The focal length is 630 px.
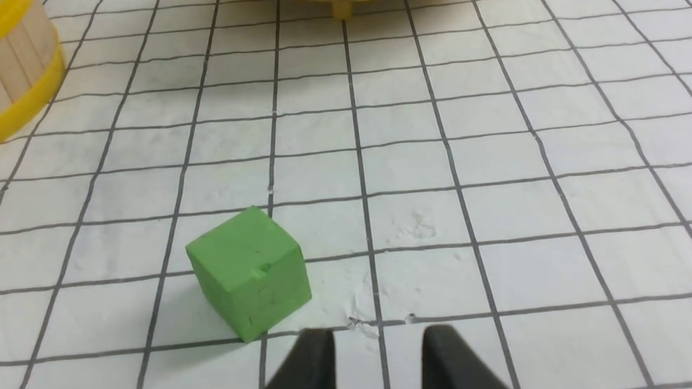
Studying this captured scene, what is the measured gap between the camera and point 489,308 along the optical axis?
269 millimetres

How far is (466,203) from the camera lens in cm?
31.8

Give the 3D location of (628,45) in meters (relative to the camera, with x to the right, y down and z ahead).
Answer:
(0.185, -0.098, 0.417)

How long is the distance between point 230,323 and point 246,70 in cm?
21.9

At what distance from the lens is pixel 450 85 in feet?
1.313

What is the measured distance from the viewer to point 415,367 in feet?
0.821

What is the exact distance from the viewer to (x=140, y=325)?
27.8 cm

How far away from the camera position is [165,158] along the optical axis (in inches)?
14.46

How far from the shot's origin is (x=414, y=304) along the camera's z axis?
0.896 feet

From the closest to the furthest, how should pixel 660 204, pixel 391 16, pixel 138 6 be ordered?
pixel 660 204
pixel 391 16
pixel 138 6

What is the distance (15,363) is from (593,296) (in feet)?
0.810

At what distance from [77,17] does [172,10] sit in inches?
3.08

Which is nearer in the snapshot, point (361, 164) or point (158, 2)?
point (361, 164)

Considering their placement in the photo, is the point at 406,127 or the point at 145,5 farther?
the point at 145,5

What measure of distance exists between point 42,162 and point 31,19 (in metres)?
0.101

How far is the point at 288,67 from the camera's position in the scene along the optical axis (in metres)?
0.433

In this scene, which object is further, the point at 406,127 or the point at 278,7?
the point at 278,7

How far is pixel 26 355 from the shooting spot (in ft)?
0.890

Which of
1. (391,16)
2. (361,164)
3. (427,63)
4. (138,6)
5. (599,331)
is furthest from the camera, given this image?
(138,6)

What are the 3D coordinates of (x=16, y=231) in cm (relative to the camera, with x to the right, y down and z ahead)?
(-17.1, 1.9, 33.1)

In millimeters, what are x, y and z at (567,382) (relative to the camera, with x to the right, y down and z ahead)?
(84, 72, 240)

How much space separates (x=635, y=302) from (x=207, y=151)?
237mm

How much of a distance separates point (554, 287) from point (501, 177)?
7.6 centimetres
